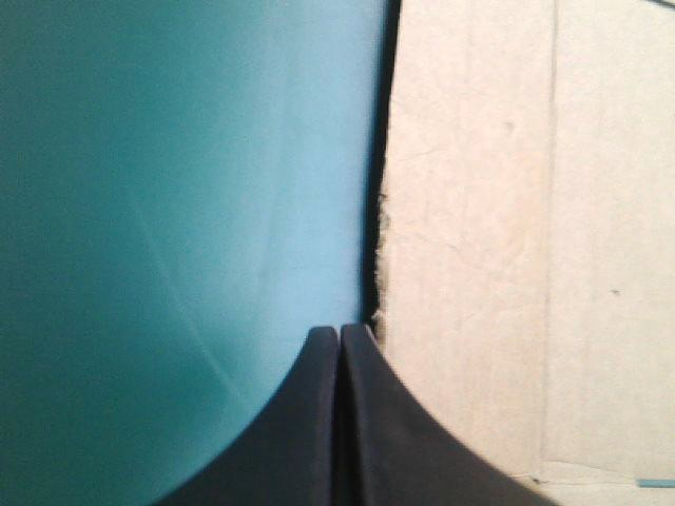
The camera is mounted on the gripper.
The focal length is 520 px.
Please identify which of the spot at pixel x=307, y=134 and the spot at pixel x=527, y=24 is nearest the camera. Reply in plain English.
Pretty sure it's the spot at pixel x=307, y=134.
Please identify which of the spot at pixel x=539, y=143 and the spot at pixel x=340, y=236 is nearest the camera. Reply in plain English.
Pretty sure it's the spot at pixel x=340, y=236.
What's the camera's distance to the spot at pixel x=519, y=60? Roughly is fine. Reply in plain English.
29 cm or so.
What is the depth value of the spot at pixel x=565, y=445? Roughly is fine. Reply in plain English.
Somewhere near 26 cm.
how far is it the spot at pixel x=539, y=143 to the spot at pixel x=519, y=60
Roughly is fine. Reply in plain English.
That's roughly 5 cm.
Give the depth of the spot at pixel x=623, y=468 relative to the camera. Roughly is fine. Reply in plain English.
About 27 cm from the camera.
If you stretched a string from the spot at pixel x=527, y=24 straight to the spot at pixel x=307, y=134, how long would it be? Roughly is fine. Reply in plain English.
15 cm
